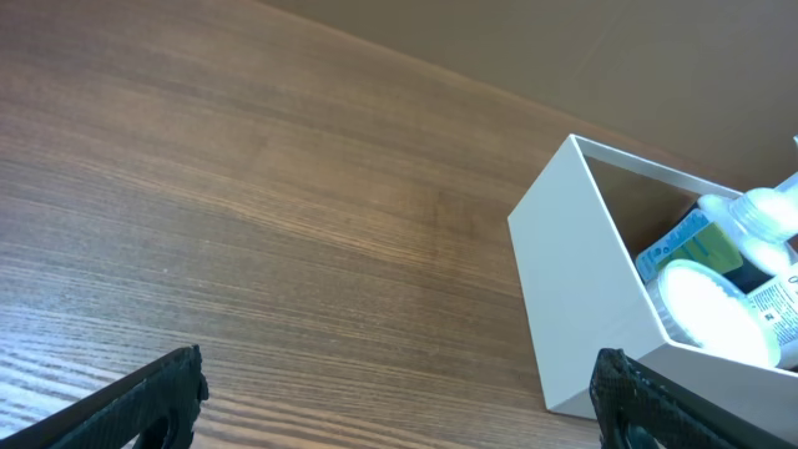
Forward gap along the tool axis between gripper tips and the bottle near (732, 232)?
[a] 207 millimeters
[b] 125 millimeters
a
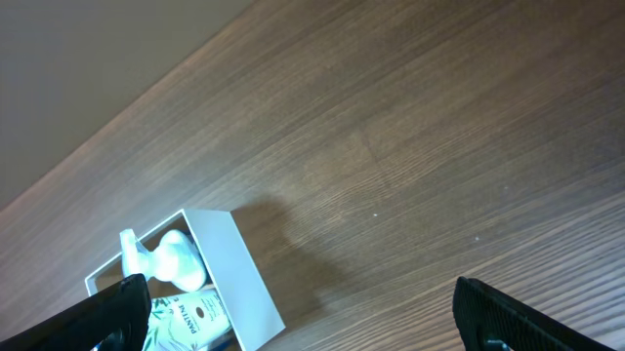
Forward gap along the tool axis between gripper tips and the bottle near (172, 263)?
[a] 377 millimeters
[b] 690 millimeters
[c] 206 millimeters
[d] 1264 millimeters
c
